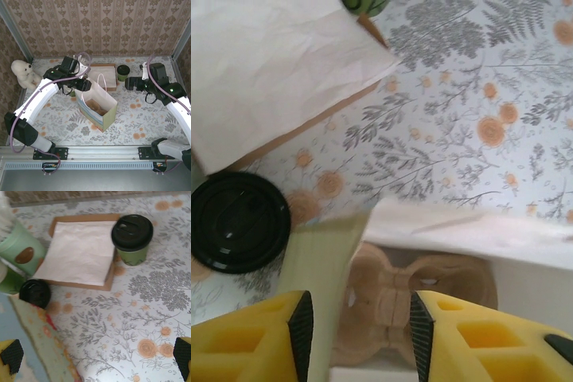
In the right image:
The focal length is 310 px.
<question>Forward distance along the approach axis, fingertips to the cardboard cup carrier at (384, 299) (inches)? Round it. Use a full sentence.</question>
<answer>The remaining forward travel before the fingers are even with the cardboard cup carrier at (384, 299) is 6in.</answer>
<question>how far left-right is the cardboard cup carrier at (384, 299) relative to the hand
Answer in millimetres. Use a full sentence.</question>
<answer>I need to move sideways to line up with the cardboard cup carrier at (384, 299), and the move is 24mm right.</answer>
